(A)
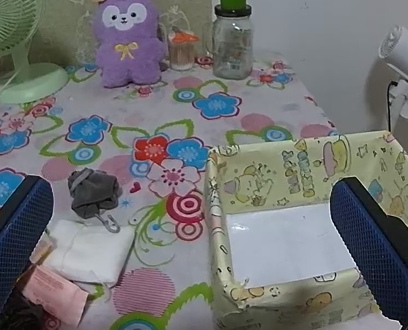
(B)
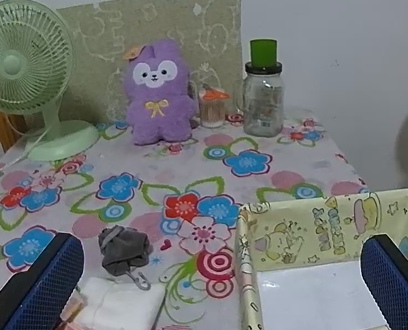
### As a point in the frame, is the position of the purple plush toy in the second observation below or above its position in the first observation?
Below.

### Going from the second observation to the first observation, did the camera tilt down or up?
Down.

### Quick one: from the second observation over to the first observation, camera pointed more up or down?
Down.

